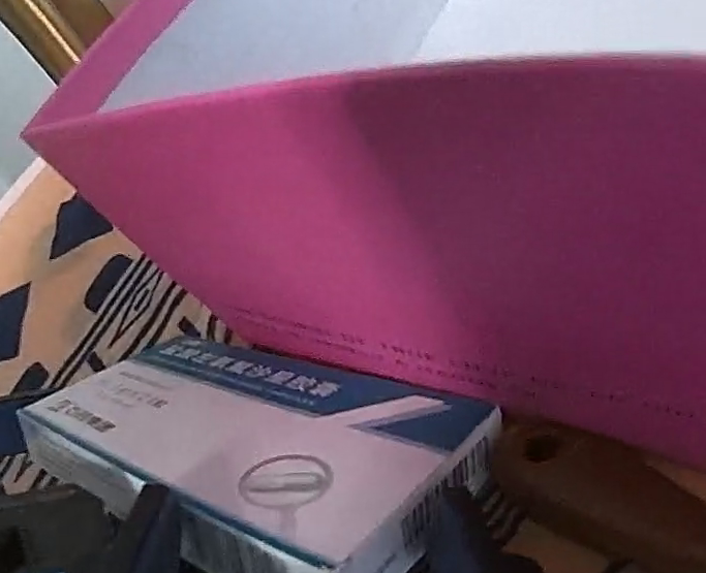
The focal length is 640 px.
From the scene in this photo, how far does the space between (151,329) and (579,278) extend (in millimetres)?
193

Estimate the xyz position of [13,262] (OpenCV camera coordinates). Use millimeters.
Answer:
(-207, -18, 352)

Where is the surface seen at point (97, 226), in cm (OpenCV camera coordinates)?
(-13.8, -3.4, 32.5)

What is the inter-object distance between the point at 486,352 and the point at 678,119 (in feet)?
0.236

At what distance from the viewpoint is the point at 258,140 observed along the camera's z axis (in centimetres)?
9.5

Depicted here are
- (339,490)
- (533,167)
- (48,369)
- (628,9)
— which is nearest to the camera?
(533,167)

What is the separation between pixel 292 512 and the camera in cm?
10.8

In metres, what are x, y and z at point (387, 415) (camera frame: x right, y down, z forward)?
(0.008, 0.029, 0.140)

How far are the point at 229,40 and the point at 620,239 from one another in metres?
0.155

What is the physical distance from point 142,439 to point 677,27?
228 millimetres

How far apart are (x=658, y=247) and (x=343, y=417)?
3.40 inches

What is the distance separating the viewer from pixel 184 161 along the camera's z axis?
0.112 m

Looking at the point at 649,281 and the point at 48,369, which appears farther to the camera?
the point at 48,369

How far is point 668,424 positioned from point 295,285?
0.271ft

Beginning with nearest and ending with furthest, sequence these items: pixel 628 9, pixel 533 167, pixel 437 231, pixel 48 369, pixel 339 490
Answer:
pixel 533 167, pixel 437 231, pixel 339 490, pixel 628 9, pixel 48 369

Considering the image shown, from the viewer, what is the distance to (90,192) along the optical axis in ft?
0.486

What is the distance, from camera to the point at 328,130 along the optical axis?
85 millimetres

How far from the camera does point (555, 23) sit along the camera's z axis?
0.237 metres

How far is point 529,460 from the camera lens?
0.419 ft

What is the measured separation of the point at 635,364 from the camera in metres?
0.097

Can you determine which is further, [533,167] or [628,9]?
[628,9]

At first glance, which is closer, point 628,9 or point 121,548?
point 121,548

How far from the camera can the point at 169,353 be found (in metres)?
0.185
